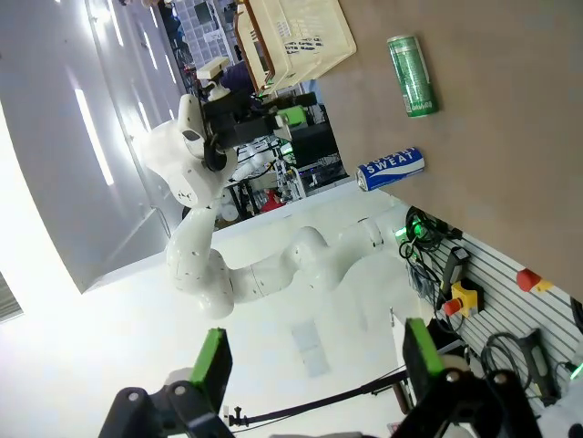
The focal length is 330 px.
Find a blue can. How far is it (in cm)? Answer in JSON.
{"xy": [389, 168], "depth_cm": 59.9}
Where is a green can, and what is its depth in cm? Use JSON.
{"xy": [413, 75], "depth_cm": 45.4}
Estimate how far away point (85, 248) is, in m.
2.175
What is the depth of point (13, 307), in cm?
197.2
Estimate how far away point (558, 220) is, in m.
0.305
